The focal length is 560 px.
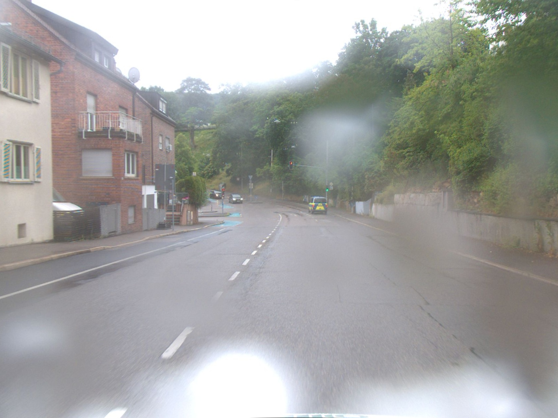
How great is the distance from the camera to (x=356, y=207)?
215 feet

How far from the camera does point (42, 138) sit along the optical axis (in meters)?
20.6

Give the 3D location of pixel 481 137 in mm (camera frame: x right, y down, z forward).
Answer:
(9056, -3073, 24976)

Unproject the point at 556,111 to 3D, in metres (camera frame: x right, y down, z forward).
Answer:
(7.13, -2.38, 14.28)

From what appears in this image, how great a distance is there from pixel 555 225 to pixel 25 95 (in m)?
17.6

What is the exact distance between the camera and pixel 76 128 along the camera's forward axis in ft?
89.9

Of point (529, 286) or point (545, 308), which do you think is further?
point (529, 286)

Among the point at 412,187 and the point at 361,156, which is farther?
the point at 361,156

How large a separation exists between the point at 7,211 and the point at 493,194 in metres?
17.0

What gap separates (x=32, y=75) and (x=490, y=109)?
55.4 ft

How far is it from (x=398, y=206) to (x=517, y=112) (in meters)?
23.6

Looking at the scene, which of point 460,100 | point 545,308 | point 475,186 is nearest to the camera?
point 545,308

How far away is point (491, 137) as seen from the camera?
69.9 feet

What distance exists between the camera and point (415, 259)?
16.3m

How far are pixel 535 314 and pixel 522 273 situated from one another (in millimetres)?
4790

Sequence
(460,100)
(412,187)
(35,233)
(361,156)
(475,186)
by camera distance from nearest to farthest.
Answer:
(35,233) < (475,186) < (460,100) < (412,187) < (361,156)

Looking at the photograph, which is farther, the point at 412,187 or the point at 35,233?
the point at 412,187

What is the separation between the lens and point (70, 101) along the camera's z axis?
89.4 ft

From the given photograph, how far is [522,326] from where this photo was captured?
7.28m

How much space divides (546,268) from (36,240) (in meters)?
16.4

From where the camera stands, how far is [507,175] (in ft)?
65.2

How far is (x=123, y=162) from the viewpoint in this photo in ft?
92.1

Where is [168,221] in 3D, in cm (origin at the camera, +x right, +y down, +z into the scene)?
(-695, 74, 3557)
